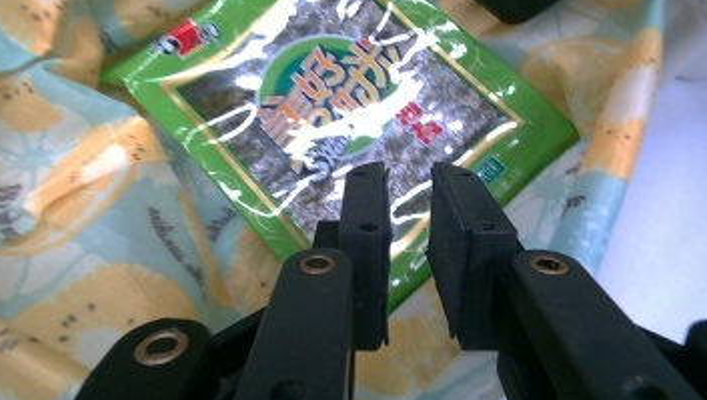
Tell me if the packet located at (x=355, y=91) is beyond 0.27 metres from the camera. No
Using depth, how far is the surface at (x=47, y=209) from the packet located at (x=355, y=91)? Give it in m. 0.101 metres
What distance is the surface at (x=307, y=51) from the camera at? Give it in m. 0.157 metres
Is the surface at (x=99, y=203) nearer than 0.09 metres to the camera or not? No
